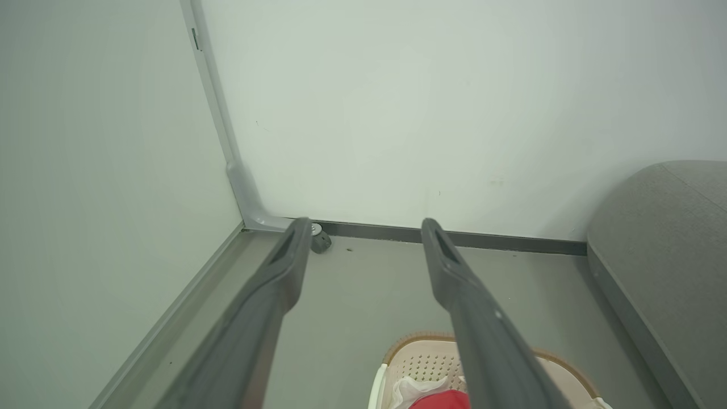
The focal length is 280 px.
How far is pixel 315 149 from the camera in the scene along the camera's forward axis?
0.67m

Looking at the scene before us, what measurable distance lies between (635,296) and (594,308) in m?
0.14

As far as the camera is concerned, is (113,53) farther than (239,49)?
No

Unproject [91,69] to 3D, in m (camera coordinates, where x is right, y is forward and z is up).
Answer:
(-0.370, 0.346, 0.200)

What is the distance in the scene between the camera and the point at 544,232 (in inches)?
29.18

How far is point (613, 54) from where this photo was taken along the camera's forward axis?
47.9cm

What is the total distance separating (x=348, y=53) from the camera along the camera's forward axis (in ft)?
1.75

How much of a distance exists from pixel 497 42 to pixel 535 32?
0.06 metres

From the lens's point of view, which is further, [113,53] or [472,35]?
[472,35]

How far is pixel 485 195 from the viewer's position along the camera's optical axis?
69.2 centimetres

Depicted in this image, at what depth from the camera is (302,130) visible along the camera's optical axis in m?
0.64

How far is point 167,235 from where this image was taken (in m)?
0.51

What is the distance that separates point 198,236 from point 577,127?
2.768ft

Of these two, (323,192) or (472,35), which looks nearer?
(472,35)

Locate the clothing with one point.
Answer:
(439, 401)

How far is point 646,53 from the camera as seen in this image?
18.50 inches

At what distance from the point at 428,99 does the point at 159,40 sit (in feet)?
1.64

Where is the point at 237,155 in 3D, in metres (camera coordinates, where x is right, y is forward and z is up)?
(-0.325, 0.694, 0.157)
